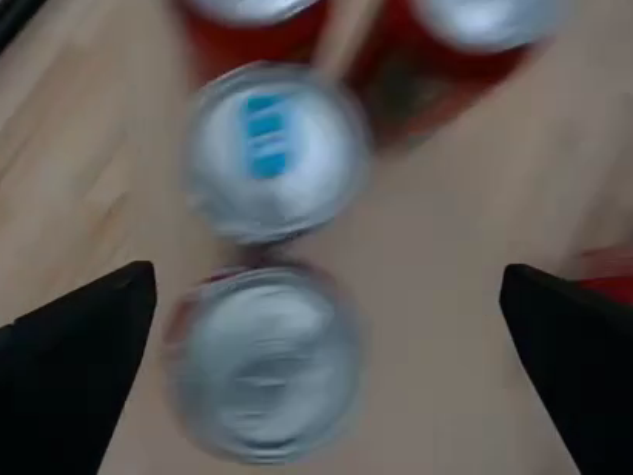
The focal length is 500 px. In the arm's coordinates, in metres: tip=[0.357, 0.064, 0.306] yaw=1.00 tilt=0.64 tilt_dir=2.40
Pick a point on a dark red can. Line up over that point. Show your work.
Dark red can: pixel (261, 364)
Where the gripper would land: (307, 303)
Error right in the picture ≈ -0.013 m
Error up in the picture ≈ -0.017 m
Picture right, in the arm's axes = (cos(yaw), sin(yaw)) = (cos(1.00), sin(1.00)) = (0.540, 0.841)
Picture up, in the arm's axes = (-sin(yaw), cos(yaw)) = (-0.841, 0.540)
Move = error right * picture right + error up * picture up = -0.013 * (0.540, 0.841) + (-0.017) * (-0.841, 0.540) = (0.007, -0.020) m
New position = tip + move = (0.357, 0.064) + (0.007, -0.020) = (0.364, 0.044) m
Length of the move = sqrt(0.007^2 + (-0.020)^2) = 0.021 m
Lined up before the move (within 0.02 m)? 0.021 >= 0.02, so no
